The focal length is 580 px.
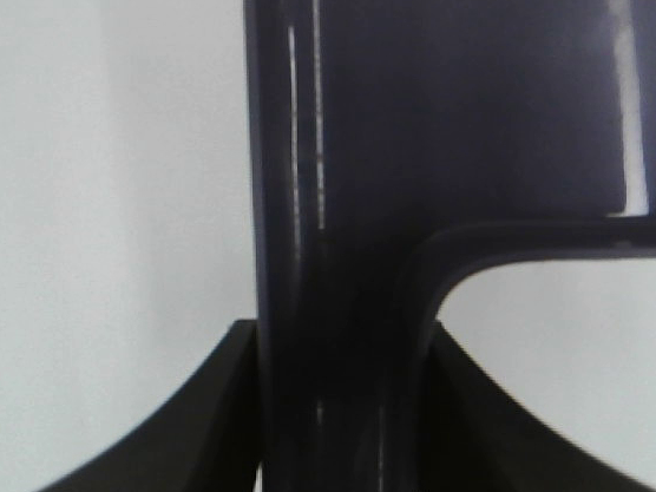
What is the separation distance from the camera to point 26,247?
21.5cm

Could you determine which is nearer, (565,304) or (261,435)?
(261,435)

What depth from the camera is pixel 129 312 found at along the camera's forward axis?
8.54 inches

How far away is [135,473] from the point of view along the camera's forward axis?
0.070 meters

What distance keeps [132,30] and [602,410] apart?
22.0 centimetres

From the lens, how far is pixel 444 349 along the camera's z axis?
0.103 meters

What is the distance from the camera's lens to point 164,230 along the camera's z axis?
0.214m

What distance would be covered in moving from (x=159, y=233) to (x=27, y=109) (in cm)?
6.5

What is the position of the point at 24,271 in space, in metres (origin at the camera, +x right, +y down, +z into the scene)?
(-0.110, 0.009, 0.216)

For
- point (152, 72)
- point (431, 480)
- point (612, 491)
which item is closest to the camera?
point (612, 491)

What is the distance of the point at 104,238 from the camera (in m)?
0.214

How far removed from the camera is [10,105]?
0.210 m

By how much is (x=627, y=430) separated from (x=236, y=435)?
0.594 ft

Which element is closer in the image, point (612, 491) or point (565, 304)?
point (612, 491)

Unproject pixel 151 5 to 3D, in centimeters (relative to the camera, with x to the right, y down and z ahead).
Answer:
(-6.3, -8.6, 20.6)

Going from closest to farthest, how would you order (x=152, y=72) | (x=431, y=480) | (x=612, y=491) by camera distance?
(x=612, y=491)
(x=431, y=480)
(x=152, y=72)

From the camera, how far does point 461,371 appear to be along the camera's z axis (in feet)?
0.314

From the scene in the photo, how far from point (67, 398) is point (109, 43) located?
13.0 cm

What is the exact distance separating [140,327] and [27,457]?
0.208ft

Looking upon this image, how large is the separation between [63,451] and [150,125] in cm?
12.4

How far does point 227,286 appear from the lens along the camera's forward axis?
21.6 centimetres

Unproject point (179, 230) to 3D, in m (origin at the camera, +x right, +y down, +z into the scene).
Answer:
(-0.054, -0.006, 0.214)

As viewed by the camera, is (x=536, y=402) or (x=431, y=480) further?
(x=536, y=402)
